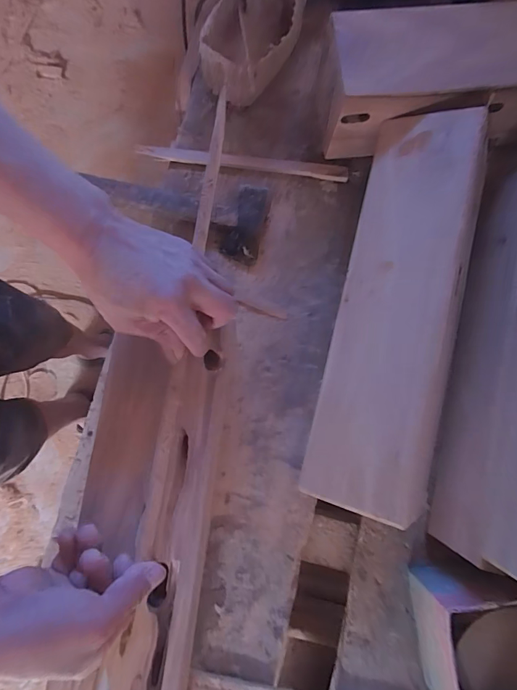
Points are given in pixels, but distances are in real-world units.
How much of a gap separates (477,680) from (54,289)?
1.290 metres

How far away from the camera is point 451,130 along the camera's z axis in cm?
45.2

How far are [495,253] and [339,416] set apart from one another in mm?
284

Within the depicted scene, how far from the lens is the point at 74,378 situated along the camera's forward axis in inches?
46.79

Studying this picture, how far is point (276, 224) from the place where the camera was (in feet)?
1.822

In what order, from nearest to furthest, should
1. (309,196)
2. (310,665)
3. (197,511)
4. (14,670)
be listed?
(14,670), (197,511), (309,196), (310,665)

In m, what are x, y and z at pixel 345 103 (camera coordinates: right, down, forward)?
(0.102, -0.283, 0.466)

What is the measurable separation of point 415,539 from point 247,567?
0.210m

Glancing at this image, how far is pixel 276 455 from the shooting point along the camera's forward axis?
506 millimetres

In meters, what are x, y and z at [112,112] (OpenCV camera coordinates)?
(-0.505, -0.805, 1.377)

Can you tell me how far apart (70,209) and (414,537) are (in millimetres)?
516

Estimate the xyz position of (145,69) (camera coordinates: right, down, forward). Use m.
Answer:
(-0.387, -0.941, 1.359)

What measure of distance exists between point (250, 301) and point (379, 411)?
220mm

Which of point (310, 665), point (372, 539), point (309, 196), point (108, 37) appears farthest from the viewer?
point (108, 37)

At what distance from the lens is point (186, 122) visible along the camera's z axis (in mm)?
583

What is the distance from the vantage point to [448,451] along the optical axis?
18.57 inches

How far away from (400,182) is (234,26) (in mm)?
346

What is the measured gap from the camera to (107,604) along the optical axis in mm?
298

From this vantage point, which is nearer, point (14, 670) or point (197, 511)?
point (14, 670)

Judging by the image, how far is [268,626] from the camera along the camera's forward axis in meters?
0.476

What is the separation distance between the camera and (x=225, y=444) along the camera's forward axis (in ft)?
1.640

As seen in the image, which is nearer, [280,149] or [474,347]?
[474,347]

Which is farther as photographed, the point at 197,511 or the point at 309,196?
the point at 309,196
